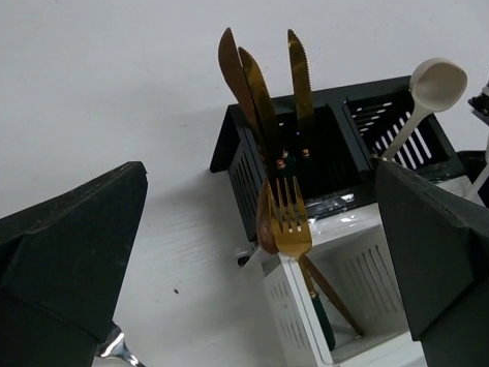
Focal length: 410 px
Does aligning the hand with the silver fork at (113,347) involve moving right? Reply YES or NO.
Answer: NO.
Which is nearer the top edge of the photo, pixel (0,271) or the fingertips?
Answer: The fingertips.
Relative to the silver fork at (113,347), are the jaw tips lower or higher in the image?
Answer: Higher.
